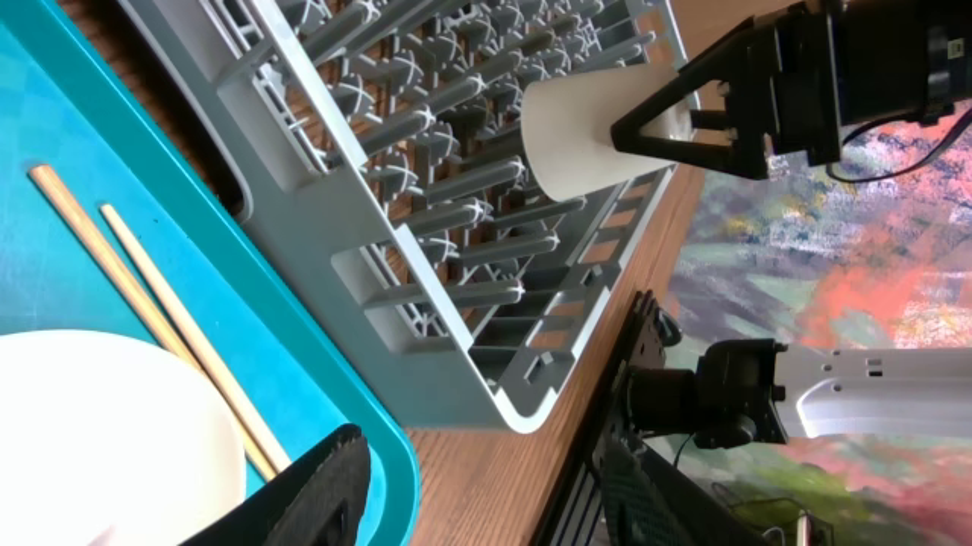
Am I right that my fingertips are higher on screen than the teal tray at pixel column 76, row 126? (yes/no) no
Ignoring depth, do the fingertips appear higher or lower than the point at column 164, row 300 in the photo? lower
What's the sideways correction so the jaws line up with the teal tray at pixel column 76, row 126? 174 millimeters left
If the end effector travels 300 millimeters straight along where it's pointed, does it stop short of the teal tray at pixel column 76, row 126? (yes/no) no
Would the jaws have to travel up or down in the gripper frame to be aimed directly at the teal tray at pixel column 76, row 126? up
